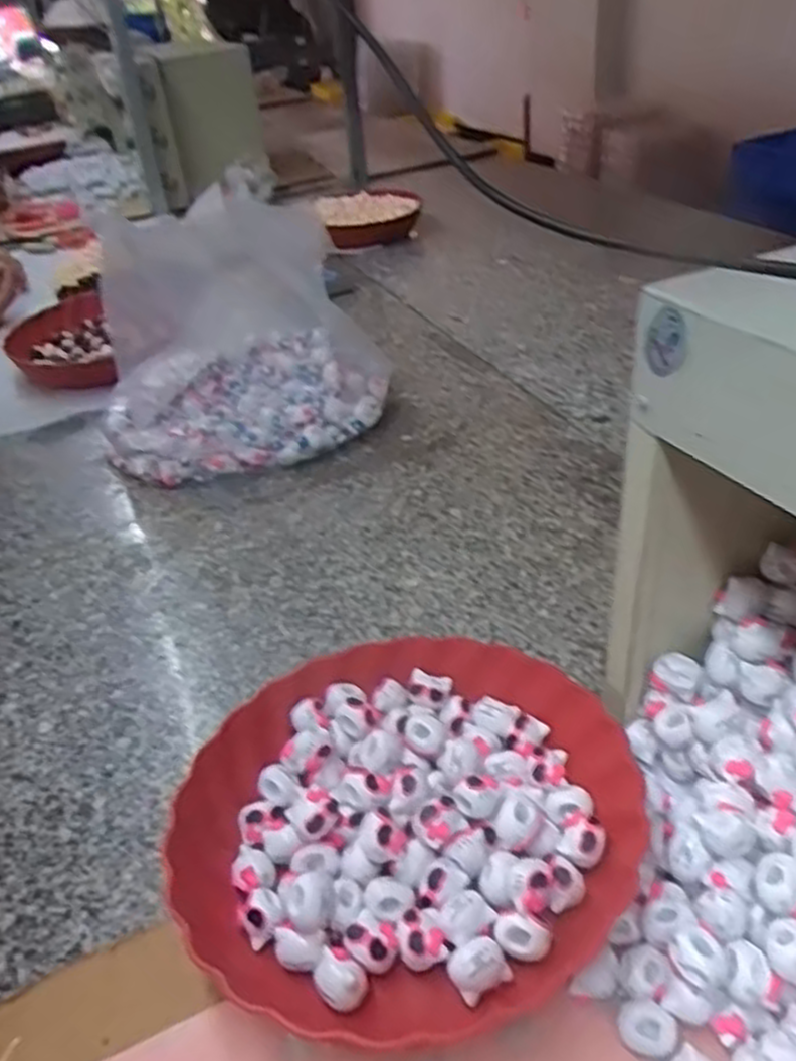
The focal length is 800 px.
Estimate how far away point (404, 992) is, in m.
0.426
